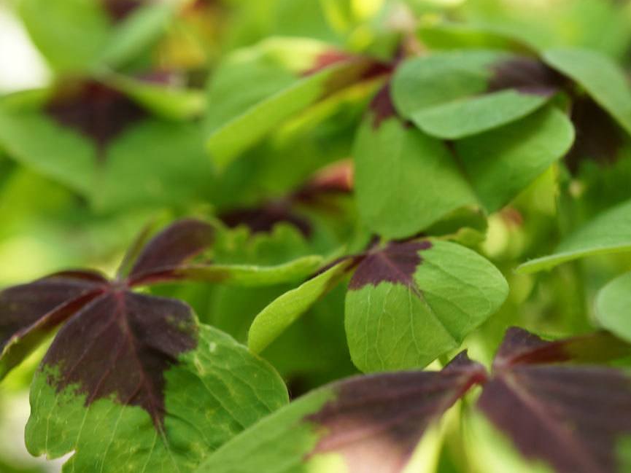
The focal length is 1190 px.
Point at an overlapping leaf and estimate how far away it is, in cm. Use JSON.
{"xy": [397, 303], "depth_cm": 17.0}
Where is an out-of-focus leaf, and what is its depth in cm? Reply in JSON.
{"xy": [470, 91], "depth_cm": 20.0}
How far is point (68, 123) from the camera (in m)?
0.25
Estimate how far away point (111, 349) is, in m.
0.18
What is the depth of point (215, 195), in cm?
24.9
